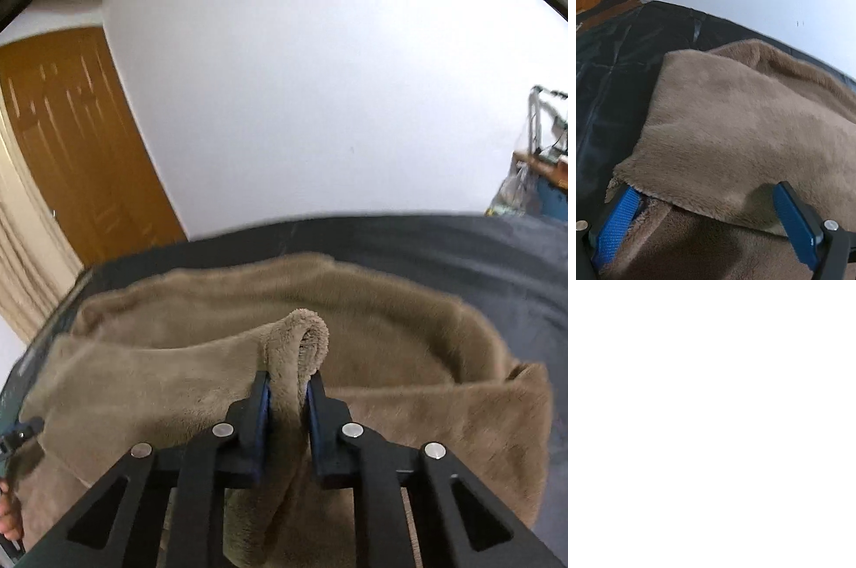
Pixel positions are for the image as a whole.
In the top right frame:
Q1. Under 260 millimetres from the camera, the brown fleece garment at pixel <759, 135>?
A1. yes

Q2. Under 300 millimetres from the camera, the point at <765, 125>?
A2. yes

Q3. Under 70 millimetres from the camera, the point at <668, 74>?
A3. no

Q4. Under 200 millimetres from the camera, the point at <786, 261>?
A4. yes

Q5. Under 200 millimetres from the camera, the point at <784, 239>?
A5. yes

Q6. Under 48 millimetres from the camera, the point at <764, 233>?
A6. no

